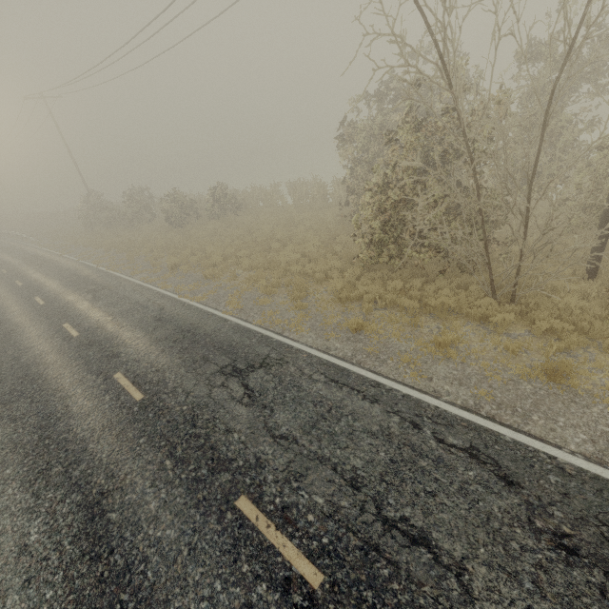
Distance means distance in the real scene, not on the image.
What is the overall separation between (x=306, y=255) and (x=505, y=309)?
8675 mm

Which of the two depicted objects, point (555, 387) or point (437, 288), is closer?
point (555, 387)

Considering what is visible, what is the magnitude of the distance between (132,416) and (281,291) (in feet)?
21.2

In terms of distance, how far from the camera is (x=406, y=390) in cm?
648

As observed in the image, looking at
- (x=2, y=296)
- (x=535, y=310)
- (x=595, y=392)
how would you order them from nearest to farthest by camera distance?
(x=595, y=392) < (x=535, y=310) < (x=2, y=296)

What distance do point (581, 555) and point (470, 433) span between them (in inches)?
74.3

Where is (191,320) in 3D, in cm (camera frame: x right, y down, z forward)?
(-402, 56, 1085)

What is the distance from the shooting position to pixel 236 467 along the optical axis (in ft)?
18.3

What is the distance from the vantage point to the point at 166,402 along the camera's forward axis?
24.2 ft

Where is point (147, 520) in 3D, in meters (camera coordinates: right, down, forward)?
(-2.61, 3.61, 5.07)

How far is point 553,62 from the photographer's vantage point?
10.2 m

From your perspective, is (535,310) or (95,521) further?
(535,310)

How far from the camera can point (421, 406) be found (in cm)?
606

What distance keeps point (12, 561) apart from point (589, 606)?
8158 millimetres

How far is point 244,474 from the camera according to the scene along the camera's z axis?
5438 millimetres

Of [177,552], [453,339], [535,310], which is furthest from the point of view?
[535,310]

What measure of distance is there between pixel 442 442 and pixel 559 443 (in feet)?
6.09

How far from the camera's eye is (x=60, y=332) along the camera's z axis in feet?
39.0

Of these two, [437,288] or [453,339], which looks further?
[437,288]

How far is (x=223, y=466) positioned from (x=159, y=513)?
1188 millimetres

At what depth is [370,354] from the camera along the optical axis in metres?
7.86

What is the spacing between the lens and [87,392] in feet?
27.3

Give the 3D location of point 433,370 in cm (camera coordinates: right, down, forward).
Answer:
(297, 152, 702)
